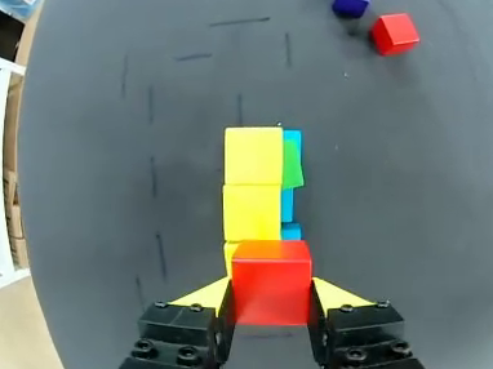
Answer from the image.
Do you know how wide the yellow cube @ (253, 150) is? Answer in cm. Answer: approximately 3.1 cm
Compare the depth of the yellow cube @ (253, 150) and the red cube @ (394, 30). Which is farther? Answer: the red cube
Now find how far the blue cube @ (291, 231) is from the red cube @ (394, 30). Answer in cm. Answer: approximately 19.3 cm
